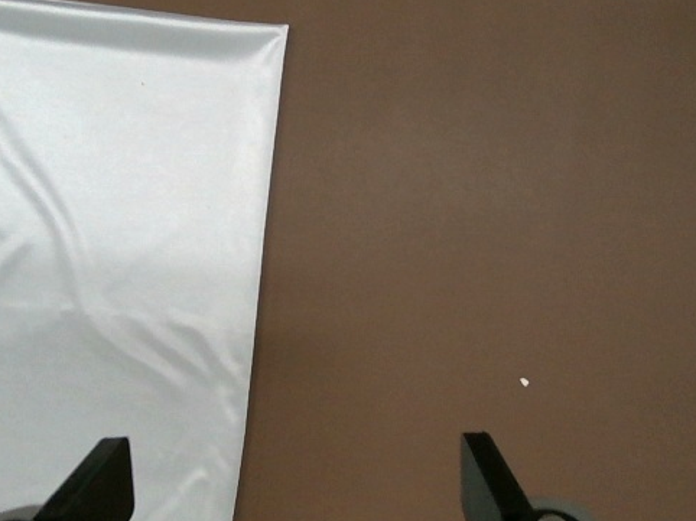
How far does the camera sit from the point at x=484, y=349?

I'd estimate 62.1 cm.

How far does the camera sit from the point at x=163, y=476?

I'd estimate 62.5 cm.

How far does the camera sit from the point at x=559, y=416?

I'd estimate 63.1 cm.

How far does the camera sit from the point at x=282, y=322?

I'd estimate 61.3 cm.

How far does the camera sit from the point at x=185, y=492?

I'd estimate 62.7 cm.

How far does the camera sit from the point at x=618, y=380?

I'd estimate 62.8 cm.

